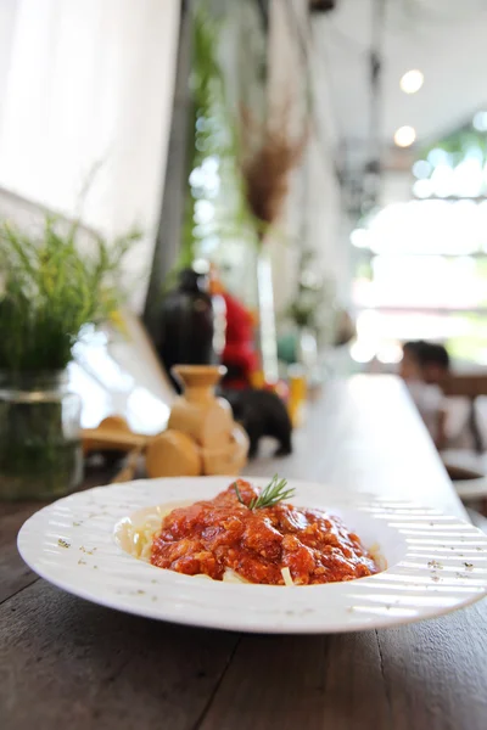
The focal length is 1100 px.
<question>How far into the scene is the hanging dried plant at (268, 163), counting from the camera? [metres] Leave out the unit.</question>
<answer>2.36</answer>
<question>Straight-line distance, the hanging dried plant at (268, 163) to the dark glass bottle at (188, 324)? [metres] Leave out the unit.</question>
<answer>0.71</answer>
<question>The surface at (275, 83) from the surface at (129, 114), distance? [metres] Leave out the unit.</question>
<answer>1.22</answer>
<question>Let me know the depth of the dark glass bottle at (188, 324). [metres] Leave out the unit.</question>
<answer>1.77</answer>
